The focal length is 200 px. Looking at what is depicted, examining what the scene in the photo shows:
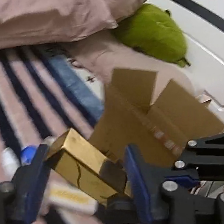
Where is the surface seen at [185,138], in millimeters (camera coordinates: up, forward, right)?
(-53, 375, 145)

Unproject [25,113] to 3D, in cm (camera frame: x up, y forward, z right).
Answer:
(-0.5, 37.2, -17.3)

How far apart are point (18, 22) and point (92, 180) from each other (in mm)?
486

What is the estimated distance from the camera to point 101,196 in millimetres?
119

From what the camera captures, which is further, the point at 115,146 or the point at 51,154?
the point at 115,146

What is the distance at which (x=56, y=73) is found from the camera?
21.70 inches

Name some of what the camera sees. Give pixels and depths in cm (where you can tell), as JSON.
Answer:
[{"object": "white tube", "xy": [70, 198], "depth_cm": 26.7}, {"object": "cardboard box", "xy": [150, 124]}]

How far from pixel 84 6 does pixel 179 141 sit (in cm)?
48.8

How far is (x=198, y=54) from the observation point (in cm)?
81.6

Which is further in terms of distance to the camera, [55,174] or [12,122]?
[12,122]

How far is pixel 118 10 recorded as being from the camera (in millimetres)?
655

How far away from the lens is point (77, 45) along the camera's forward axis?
667 millimetres

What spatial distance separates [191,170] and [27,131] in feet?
0.974

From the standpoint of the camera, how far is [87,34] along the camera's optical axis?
60.3 centimetres

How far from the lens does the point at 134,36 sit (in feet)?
2.510

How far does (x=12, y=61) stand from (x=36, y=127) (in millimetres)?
252

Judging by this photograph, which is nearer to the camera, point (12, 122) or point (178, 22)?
point (12, 122)

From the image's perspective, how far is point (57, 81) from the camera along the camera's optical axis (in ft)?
1.711
